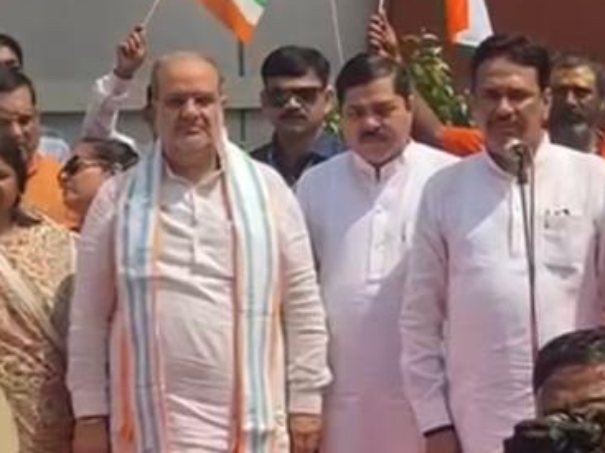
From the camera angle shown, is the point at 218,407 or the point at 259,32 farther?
the point at 259,32

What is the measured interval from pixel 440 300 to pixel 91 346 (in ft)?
3.15

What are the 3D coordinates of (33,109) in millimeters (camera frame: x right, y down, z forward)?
(-913, -397, 7713)

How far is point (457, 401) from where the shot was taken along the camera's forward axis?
6078mm

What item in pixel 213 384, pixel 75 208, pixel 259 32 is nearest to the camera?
pixel 213 384

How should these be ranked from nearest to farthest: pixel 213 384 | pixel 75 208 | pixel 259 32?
pixel 213 384 < pixel 75 208 < pixel 259 32

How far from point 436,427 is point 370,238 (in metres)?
0.64

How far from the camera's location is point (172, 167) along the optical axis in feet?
20.1

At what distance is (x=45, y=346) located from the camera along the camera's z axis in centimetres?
615

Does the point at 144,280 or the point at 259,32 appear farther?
the point at 259,32

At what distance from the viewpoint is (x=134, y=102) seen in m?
10.5

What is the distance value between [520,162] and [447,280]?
0.38m

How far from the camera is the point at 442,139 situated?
772cm

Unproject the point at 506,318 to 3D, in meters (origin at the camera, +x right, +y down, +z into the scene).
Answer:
(0.55, 0.25, 6.02)

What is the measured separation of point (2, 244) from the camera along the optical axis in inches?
244

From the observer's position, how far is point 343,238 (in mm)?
6468

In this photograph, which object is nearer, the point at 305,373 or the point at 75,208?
the point at 305,373

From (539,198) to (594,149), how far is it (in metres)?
1.44

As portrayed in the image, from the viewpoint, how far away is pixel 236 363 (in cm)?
601

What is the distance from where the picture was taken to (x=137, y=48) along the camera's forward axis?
7.88 metres

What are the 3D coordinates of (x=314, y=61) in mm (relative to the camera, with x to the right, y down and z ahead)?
(36, -514, 7081)

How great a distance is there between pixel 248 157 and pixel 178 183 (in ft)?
0.96

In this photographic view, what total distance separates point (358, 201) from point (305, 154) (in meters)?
0.73
